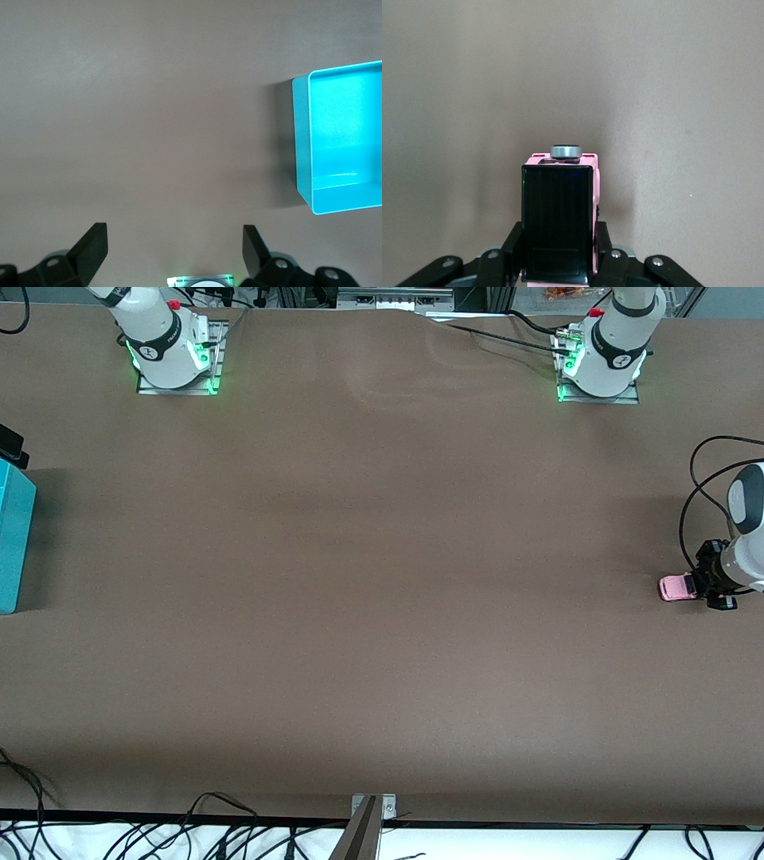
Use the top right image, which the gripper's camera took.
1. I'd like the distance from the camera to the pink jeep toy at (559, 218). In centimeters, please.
around 13.1 cm
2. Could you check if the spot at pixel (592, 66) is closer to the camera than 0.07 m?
nope
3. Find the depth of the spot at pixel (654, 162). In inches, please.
around 6.9 in
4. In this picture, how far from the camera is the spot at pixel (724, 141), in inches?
around 6.8 in
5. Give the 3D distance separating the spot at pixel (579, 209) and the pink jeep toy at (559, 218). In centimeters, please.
around 1.3 cm
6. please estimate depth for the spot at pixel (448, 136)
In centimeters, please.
around 19.0 cm
